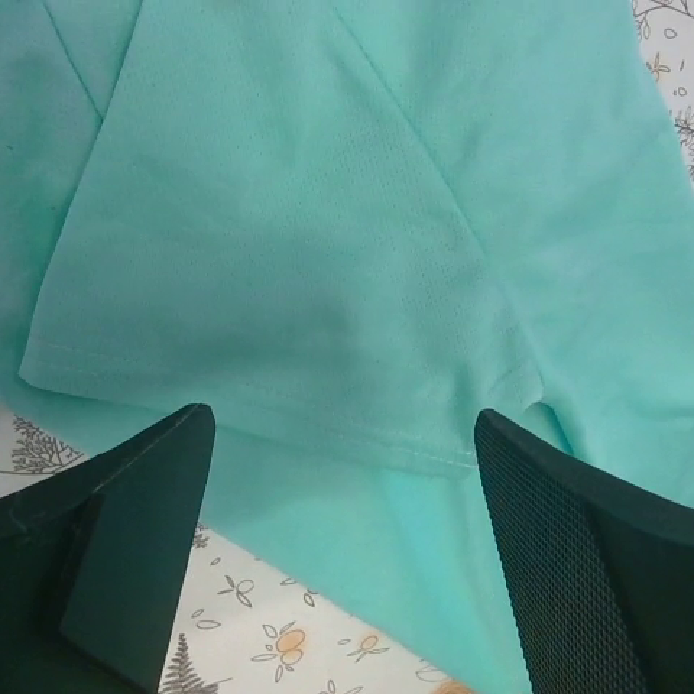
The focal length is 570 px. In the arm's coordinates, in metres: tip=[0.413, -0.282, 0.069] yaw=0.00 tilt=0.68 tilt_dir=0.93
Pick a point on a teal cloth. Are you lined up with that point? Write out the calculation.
Teal cloth: at (353, 224)
Going straight down, the gripper lands at: (282, 364)
Gap right in the image ≈ 0.027 m
Gap up in the image ≈ 0.043 m
Image right, in the arm's axes = (cos(yaw), sin(yaw)) = (cos(0.00), sin(0.00)) = (1.000, 0.000)
Image up, in the arm's axes = (-sin(yaw), cos(yaw)) = (0.000, 1.000)
Move = gap right × image right + gap up × image up = 0.027 × (1.000, 0.000) + 0.043 × (0.000, 1.000) = (0.027, 0.043) m
Goal = tip + move = (0.413, -0.282) + (0.027, 0.043) = (0.440, -0.239) m
Length of the move = √(0.027² + 0.043²) = 0.051 m
Lined up (within 0.02 m)? 0.051 ≥ 0.02, so no
